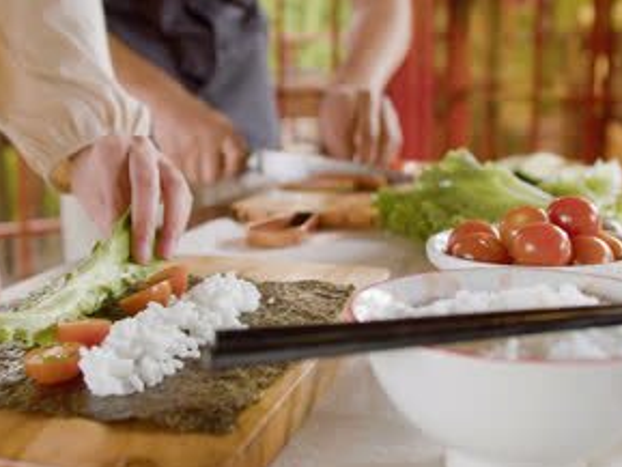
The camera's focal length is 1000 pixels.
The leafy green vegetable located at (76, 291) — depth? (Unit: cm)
52.3

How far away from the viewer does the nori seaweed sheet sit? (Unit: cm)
42.1

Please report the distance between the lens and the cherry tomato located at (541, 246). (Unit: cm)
53.0

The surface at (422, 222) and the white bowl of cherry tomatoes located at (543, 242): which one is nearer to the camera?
white bowl of cherry tomatoes located at (543, 242)

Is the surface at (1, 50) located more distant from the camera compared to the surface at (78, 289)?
Yep.

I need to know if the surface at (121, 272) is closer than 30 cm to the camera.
Nope.

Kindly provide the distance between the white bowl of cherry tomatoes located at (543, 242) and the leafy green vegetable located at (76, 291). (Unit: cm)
24.7

